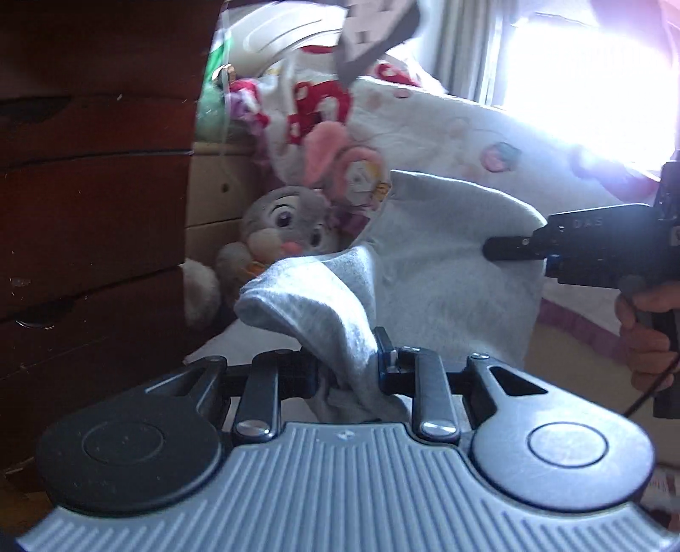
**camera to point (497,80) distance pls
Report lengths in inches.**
Roughly 76 in

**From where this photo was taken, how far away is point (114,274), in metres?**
Roughly 0.26 m

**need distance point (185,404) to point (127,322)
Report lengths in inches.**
Roughly 12 in

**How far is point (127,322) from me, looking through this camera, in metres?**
Roughly 0.30 m

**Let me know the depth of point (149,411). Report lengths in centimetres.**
Roughly 6 cm

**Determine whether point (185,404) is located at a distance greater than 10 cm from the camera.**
No

